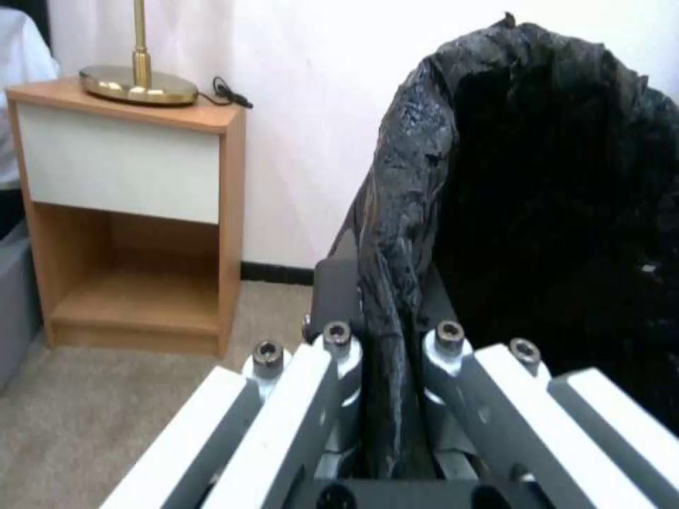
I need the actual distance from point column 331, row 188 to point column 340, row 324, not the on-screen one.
approximately 1.012 m
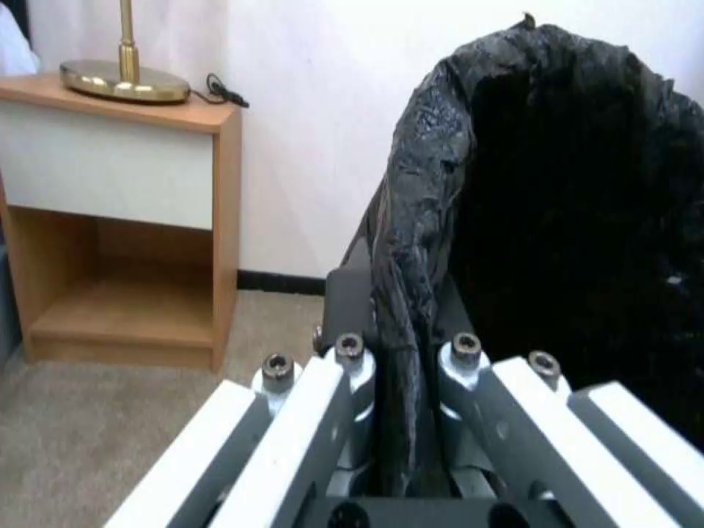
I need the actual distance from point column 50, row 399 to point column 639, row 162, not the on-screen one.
approximately 0.948 m
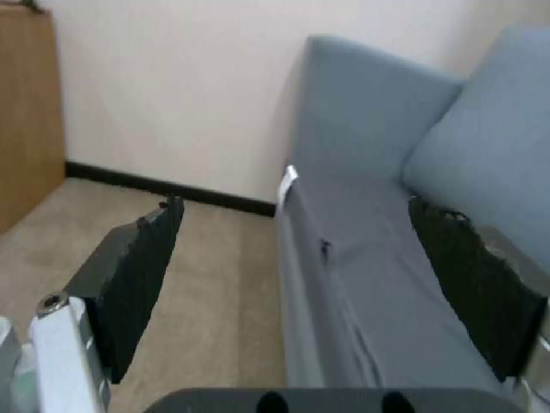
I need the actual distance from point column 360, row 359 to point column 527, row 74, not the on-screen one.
approximately 0.726 m
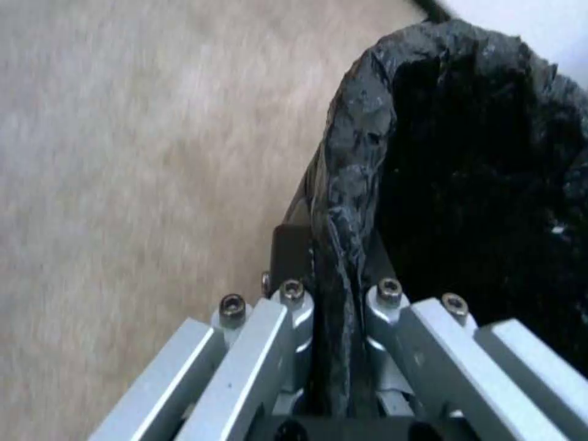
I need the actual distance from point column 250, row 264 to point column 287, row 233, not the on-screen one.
approximately 0.270 m
